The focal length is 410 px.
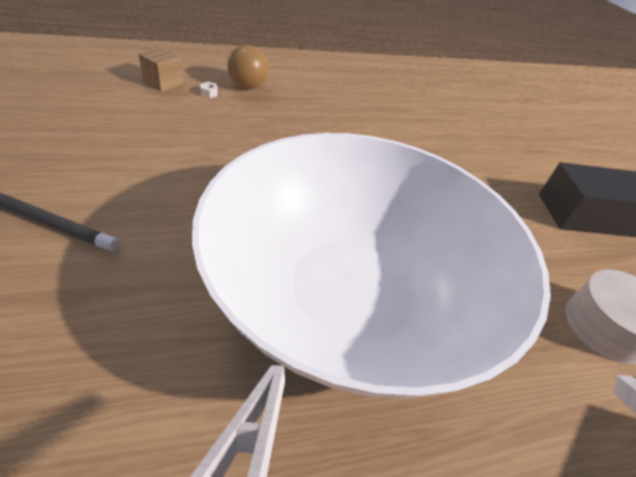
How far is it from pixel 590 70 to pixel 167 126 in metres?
0.642

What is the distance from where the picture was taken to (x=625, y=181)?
1.106ft

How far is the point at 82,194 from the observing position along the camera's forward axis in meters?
0.294

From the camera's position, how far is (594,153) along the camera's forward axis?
0.441 meters

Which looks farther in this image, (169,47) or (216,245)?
(169,47)

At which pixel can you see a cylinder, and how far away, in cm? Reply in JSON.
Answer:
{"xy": [606, 314], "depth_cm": 24.1}

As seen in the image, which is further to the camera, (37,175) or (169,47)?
(169,47)

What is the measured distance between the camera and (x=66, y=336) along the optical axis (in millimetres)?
217

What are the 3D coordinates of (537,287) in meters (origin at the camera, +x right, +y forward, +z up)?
(0.114, 0.212, -0.025)

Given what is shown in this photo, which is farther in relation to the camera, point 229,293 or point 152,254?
point 152,254

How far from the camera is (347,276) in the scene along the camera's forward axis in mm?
266

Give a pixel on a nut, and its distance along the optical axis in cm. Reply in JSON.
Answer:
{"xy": [209, 90], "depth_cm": 41.2}

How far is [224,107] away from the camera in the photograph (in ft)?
1.338

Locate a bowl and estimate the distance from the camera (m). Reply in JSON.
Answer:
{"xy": [370, 265], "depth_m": 0.276}

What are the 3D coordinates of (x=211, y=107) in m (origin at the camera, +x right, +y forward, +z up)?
(-0.105, 0.405, 0.130)

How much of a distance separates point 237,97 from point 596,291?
35.8cm

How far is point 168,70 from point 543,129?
1.355 feet

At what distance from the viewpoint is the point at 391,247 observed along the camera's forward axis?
28.9 cm

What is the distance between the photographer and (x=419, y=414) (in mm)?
211

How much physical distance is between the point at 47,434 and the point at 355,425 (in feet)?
0.464

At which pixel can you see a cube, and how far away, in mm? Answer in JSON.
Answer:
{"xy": [162, 68], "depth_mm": 401}

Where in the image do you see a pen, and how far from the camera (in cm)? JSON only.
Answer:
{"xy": [59, 222], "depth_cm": 26.1}

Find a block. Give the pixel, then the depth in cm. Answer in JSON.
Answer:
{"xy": [591, 199], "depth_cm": 31.5}
